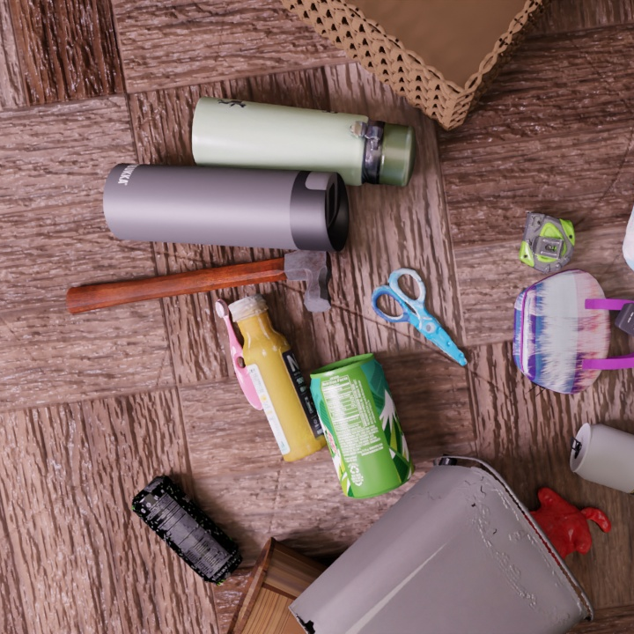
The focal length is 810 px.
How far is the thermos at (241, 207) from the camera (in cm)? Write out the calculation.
Edge pixels: (102, 197), (349, 211)
Real span across the line of sight ≈ 26.0 cm
Span in pixels = √((349 - 102)² + (211 - 197)²) = 247 px
Depth = focal length · real span / span in pixels = 810 · 26.0 / 247 = 85.3 cm
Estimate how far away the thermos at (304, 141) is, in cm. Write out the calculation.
Edge pixels: (191, 130), (413, 157)
Real span across the line of sight ≈ 24.0 cm
Span in pixels = √((413 - 191)² + (157 - 130)²) = 224 px
Depth = focal length · real span / span in pixels = 810 · 24.0 / 224 = 86.8 cm
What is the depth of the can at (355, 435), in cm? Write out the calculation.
Edge pixels: (340, 360), (384, 493)
Real span across the line of sight ≈ 15.5 cm
Span in pixels = √((384 - 340)² + (493 - 360)²) = 140 px
Depth = focal length · real span / span in pixels = 810 · 15.5 / 140 = 89.7 cm
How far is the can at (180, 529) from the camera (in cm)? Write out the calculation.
Edge pixels: (144, 487), (231, 573)
Real span across the line of sight ≈ 13.9 cm
Span in pixels = √((231 - 144)² + (573 - 487)²) = 122 px
Depth = focal length · real span / span in pixels = 810 · 13.9 / 122 = 92.3 cm
